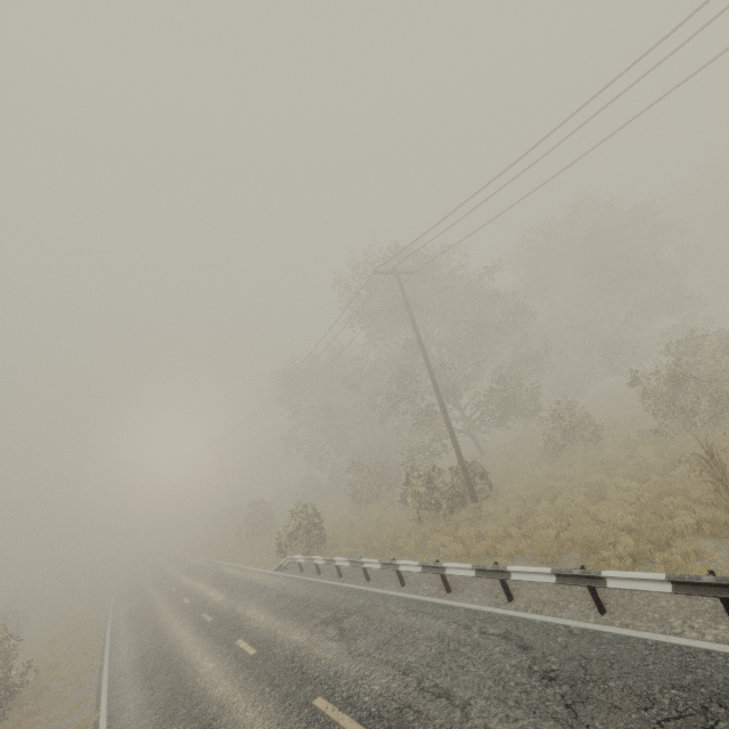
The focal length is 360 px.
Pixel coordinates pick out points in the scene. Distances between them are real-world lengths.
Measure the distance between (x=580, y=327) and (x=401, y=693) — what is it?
33347 millimetres

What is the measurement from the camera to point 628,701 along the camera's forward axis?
478 cm

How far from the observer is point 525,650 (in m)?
6.39

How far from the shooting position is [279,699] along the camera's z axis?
305 inches

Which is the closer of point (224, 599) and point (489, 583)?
point (489, 583)

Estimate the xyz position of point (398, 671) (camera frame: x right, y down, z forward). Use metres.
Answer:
(0.66, 6.01, 7.13)

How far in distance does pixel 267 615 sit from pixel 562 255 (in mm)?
33674

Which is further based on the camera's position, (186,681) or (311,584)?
(311,584)

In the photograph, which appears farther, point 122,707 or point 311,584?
point 311,584

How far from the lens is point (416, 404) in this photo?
923 inches

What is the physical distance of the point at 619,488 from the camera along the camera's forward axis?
41.0 ft

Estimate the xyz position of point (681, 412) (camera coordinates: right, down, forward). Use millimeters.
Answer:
(13048, 1991, 14992)

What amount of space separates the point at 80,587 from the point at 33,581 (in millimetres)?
13537

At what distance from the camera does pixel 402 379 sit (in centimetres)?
2328

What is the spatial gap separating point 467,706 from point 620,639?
8.80 feet

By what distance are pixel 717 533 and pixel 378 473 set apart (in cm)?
2079

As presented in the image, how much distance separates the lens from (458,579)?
1048 centimetres

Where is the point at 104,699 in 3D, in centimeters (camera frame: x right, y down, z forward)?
(-837, 1078, 1172)

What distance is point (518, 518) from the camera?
12.8 meters

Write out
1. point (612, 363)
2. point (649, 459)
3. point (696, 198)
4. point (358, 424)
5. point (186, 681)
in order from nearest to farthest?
point (186, 681) < point (649, 459) < point (612, 363) < point (358, 424) < point (696, 198)

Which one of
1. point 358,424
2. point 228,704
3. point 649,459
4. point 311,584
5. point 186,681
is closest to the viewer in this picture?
point 228,704

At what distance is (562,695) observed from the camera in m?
5.23
